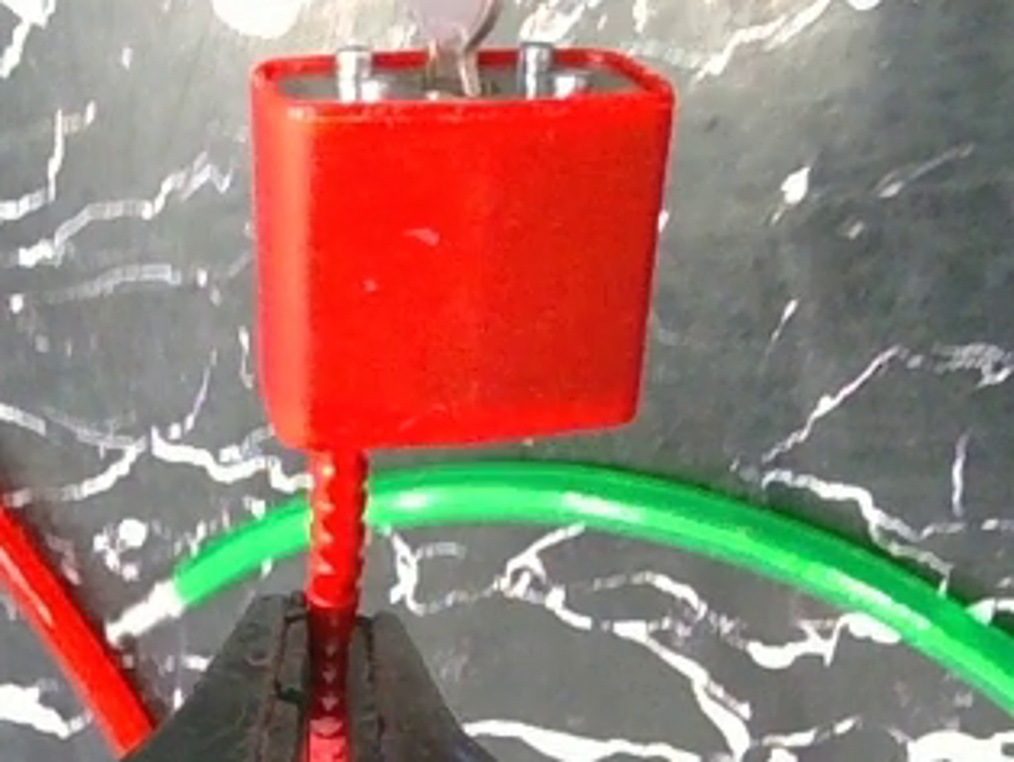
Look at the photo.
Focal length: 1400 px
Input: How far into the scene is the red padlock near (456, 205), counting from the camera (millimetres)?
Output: about 110mm
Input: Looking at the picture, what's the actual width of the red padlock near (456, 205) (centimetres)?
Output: about 3.2cm
